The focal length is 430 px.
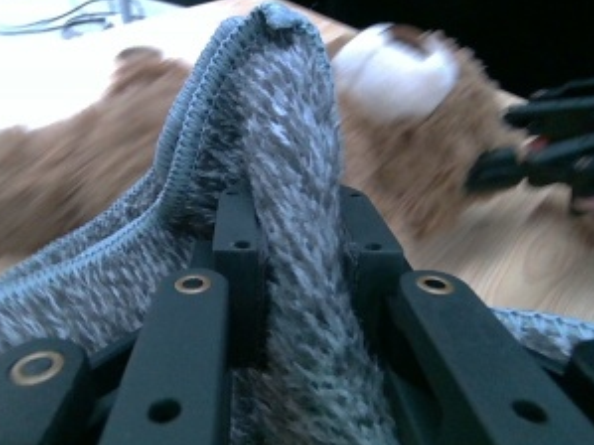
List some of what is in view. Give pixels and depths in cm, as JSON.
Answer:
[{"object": "grey knitted garment", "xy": [279, 138], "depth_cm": 9.1}]

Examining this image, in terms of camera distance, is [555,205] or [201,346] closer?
[201,346]

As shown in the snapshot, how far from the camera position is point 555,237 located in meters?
0.315

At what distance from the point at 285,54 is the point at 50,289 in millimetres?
84

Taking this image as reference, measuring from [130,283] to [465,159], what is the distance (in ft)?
0.634

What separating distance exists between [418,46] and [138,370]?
211 mm

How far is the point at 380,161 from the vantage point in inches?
8.80

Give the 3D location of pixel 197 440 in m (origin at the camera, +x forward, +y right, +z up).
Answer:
(0.045, -0.011, -0.023)

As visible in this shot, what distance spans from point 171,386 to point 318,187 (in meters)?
0.050

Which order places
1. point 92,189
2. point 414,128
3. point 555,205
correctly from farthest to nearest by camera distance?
point 555,205, point 414,128, point 92,189

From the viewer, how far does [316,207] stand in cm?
8.8

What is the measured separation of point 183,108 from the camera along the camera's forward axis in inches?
4.20

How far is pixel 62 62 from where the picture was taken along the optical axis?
419 mm

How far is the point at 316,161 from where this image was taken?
0.090m

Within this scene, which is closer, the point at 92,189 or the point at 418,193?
the point at 92,189

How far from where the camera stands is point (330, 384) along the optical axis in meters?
0.077

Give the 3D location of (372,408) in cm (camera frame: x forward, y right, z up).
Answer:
(7.6, 1.3, -3.2)

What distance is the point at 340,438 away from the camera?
75 mm
